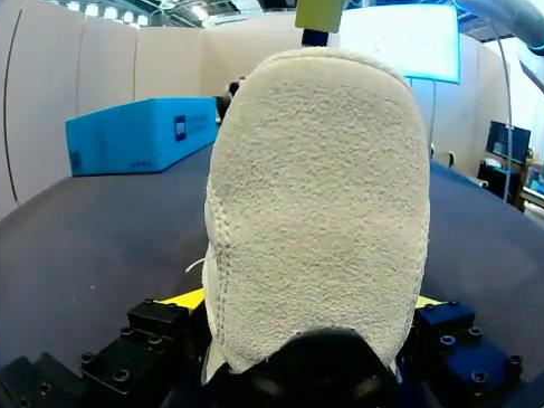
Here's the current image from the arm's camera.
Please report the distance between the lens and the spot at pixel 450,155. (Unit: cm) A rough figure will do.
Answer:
Estimated at 147 cm.
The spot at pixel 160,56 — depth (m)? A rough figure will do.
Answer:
Looks like 2.02 m.
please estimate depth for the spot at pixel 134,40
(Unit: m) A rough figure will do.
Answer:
I'd estimate 1.74 m.
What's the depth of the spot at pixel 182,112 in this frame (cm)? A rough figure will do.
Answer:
Close to 48 cm.
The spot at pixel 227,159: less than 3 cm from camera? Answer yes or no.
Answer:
no
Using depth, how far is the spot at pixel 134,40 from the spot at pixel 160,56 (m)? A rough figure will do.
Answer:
Looks like 0.38 m.
